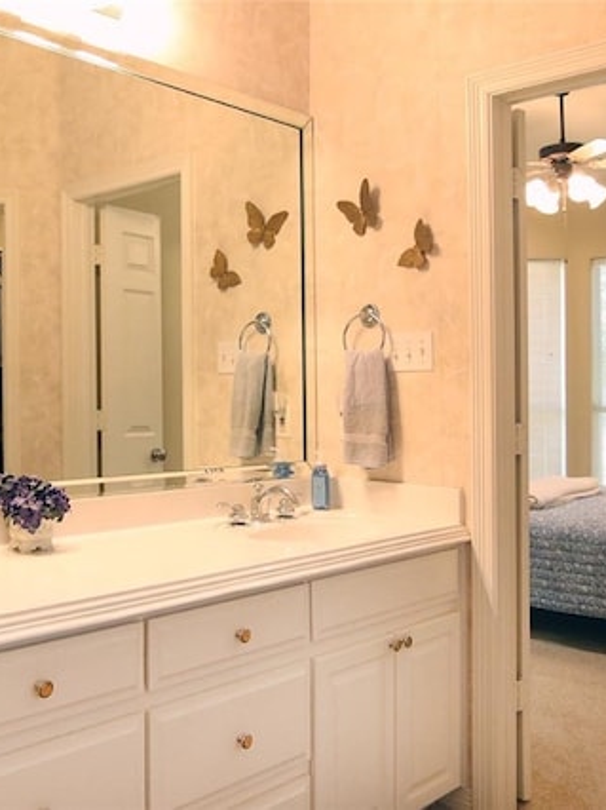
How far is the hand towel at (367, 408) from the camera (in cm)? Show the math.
Endpoints: (367, 350), (367, 469)
True size ≈ 36.4 cm
Size in the image = 469 - 350 = 119 px
Focal length ≈ 850 px
Distance from the camera = focal length × true size / size in the image = 850 × 36.4 / 119 = 260.0 cm
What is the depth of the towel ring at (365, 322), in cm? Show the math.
Endpoints: (378, 307), (378, 347)
True size ≈ 12.6 cm
Size in the image = 347 - 307 = 40 px
Distance from the camera = focal length × true size / size in the image = 850 × 12.6 / 40 = 267.8 cm
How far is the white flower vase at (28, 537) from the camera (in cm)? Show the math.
Endpoints: (8, 539), (54, 535)
True size ≈ 10.6 cm
Size in the image = √((54 - 8)² + (539 - 535)²) = 46 px
Distance from the camera = focal length × true size / size in the image = 850 × 10.6 / 46 = 195.9 cm
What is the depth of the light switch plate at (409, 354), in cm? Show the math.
Endpoints: (391, 351), (432, 351)
True size ≈ 12.5 cm
Size in the image = 432 - 391 = 41 px
Distance from the camera = focal length × true size / size in the image = 850 × 12.5 / 41 = 259.1 cm
